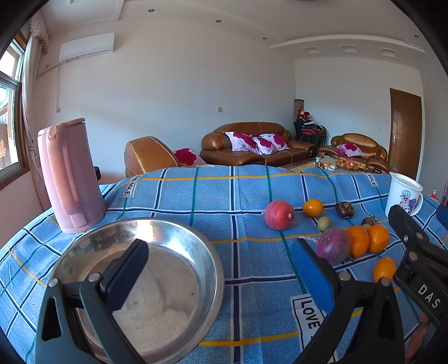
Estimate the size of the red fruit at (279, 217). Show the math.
Real size: about 4.8 cm
Endpoints: (279, 200), (279, 230)
Apparent size = 230 - 200 = 30 px
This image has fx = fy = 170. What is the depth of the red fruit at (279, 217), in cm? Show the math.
Distance = focal length * real size / apparent size = 170 * 4.8 / 30 = 27.2 cm
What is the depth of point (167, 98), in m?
2.132
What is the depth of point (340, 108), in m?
2.890
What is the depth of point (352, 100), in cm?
257.8
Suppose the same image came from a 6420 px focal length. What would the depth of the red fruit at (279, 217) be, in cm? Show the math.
Distance = focal length * real size / apparent size = 6420 * 4.8 / 30 = 1027.2 cm
